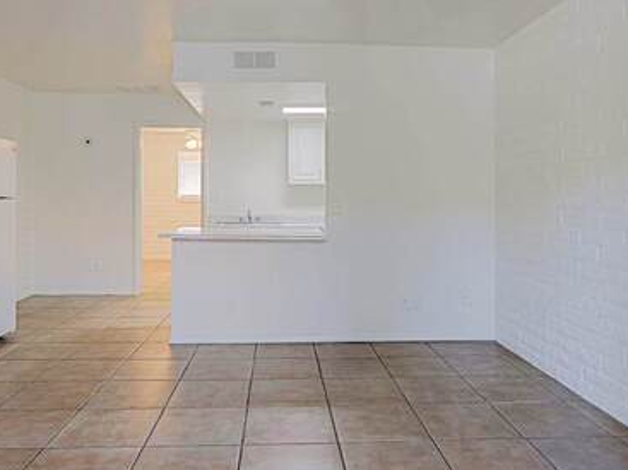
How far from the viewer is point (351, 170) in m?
4.98

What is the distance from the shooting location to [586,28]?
3.47 metres

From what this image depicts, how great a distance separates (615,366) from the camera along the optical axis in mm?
3304

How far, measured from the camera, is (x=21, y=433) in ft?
10.7

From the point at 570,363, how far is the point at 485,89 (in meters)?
2.33

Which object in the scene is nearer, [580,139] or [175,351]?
[580,139]

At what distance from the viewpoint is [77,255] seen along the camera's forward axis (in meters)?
7.57

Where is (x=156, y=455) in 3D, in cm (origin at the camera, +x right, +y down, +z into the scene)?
(-73, 103, 297)

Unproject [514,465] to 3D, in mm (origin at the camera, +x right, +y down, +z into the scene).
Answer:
(904, 1033, 2802)

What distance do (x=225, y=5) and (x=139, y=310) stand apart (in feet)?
12.4

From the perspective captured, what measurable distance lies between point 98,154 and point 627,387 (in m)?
6.33

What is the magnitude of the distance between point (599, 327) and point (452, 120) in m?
2.19

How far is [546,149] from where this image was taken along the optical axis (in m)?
4.07

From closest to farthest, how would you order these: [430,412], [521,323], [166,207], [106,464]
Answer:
[106,464], [430,412], [521,323], [166,207]

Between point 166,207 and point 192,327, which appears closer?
point 192,327

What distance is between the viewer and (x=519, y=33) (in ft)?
14.4

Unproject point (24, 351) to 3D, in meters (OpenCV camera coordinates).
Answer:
(-2.26, 0.90, 4.92)

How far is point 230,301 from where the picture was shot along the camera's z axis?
5.11m

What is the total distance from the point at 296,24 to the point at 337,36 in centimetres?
47

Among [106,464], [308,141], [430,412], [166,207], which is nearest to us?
[106,464]

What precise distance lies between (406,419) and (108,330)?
10.6ft

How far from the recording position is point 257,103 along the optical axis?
237 inches

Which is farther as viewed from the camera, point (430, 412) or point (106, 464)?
point (430, 412)
